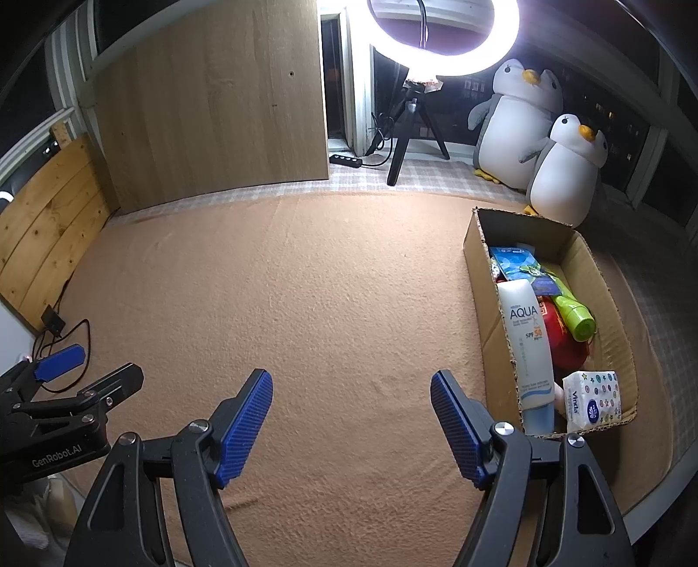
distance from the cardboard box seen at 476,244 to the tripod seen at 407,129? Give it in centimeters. Estimated: 26.2 centimeters.
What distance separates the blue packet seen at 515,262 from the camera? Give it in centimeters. Around 27.2 centimeters.
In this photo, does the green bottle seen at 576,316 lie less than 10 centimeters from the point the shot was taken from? No
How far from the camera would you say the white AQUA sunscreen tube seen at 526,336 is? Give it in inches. I'd estimate 7.6 inches.
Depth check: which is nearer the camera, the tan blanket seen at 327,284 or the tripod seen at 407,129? The nearer one is the tan blanket.
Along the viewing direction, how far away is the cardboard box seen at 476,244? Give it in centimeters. The depth is 27.3 centimeters.
